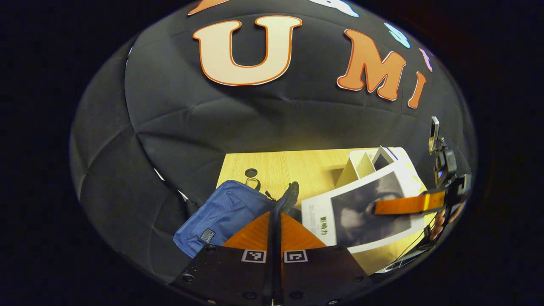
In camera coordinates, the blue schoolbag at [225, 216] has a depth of 327 millimetres.
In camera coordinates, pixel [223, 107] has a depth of 450 millimetres.
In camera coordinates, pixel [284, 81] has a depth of 379 millimetres.
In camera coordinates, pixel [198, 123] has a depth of 465 millimetres.
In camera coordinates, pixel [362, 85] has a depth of 355 millimetres.
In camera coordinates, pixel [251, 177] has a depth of 576 millimetres.
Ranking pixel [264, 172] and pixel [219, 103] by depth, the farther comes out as pixel [264, 172].
